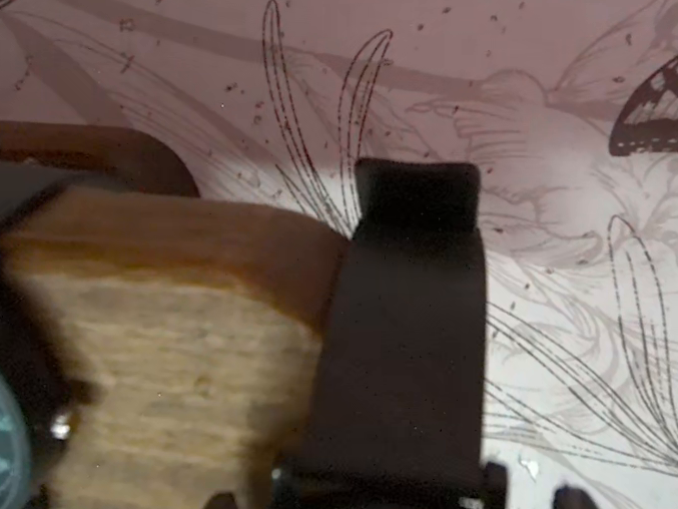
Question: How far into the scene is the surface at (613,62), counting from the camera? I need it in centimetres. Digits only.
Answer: 15.2

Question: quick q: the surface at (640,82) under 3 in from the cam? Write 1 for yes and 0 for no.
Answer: 0

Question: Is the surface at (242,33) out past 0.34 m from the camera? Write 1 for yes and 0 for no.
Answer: 0

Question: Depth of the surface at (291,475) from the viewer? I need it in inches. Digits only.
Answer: 3.1

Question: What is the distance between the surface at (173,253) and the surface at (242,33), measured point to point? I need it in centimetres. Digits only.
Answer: 9.5

